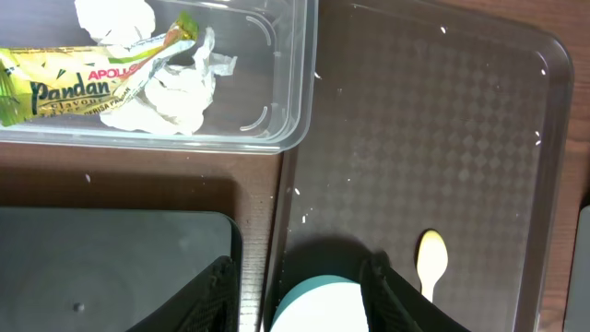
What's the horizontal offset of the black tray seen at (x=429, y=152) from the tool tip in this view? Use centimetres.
right by 13.5 cm
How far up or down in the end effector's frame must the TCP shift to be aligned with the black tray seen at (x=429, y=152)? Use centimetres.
down by 4.9 cm
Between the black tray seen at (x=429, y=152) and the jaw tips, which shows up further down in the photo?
the jaw tips
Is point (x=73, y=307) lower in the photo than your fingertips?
yes
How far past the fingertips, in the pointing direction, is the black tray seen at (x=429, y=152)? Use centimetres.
21.1 cm
